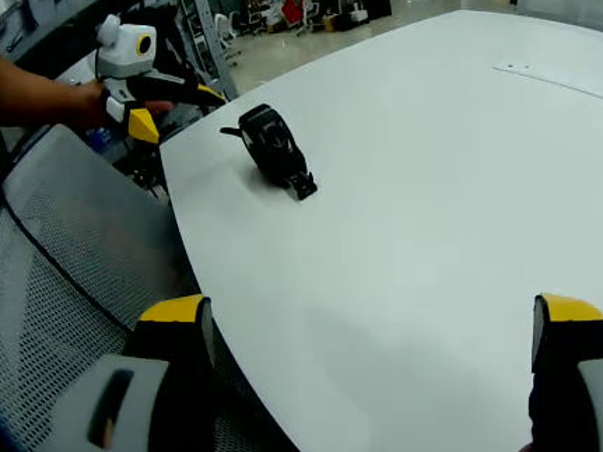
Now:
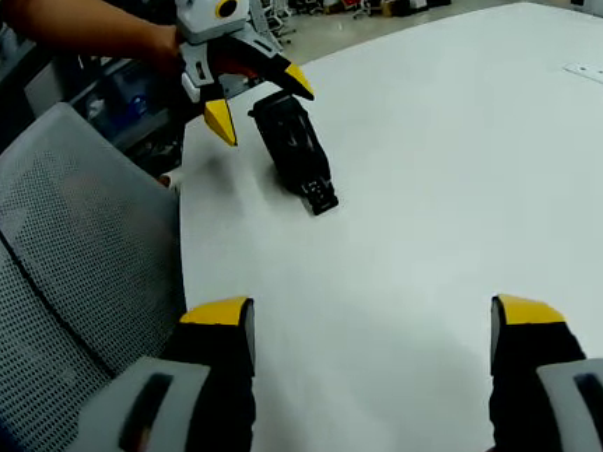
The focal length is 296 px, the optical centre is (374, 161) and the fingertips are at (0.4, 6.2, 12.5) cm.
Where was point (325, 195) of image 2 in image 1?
[306, 184]
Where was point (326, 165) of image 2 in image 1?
[303, 162]
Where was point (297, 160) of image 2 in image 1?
[280, 158]
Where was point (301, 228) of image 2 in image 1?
[288, 214]
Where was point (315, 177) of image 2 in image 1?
[295, 171]
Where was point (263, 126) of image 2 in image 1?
[249, 133]
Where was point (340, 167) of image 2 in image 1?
[313, 163]
